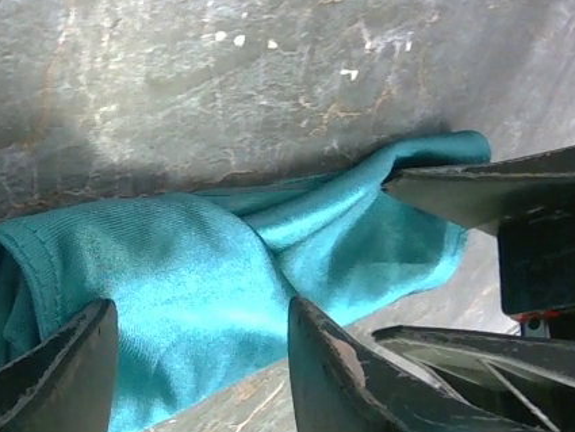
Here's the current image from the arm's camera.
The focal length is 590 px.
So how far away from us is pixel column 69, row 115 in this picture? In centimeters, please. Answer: Approx. 12.4cm
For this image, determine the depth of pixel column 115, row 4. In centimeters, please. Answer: Approx. 12.0cm
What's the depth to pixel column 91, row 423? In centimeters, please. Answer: Approx. 10.5cm
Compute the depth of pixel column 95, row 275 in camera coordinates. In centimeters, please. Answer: Approx. 13.2cm
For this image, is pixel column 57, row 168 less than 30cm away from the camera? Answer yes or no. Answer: Yes
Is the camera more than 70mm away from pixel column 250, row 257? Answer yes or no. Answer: Yes
